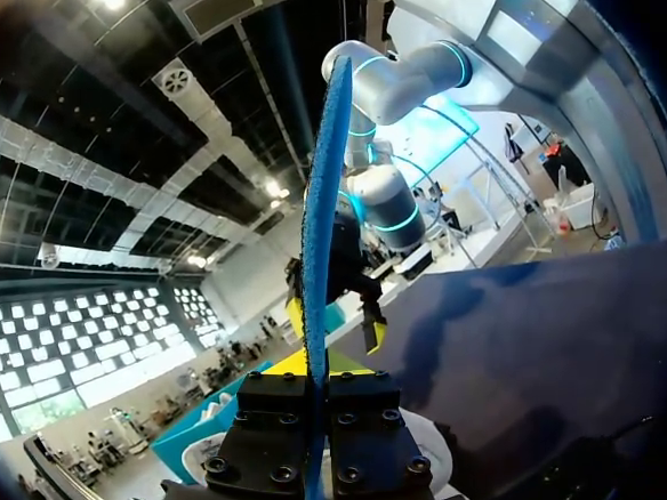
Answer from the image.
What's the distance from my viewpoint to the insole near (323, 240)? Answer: 0.075 metres
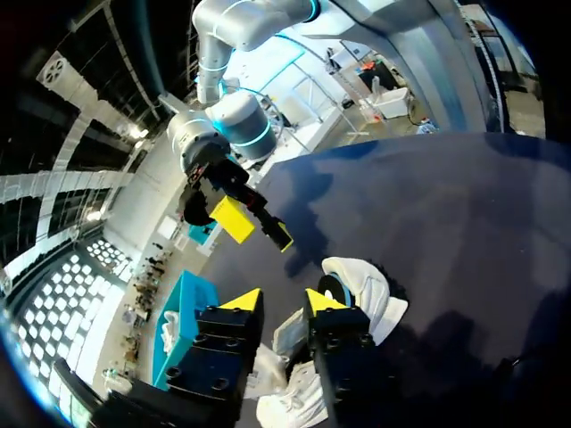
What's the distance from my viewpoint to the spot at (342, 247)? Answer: 0.330 metres
